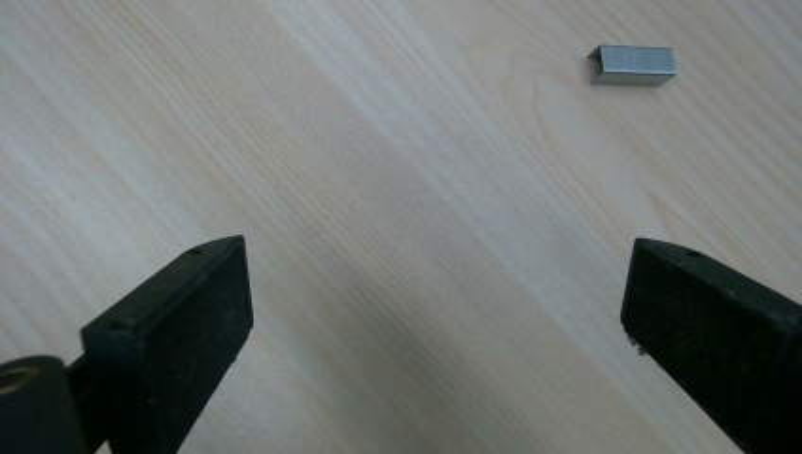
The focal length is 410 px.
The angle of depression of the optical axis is 77 deg.
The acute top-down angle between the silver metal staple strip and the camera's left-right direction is 2 deg.
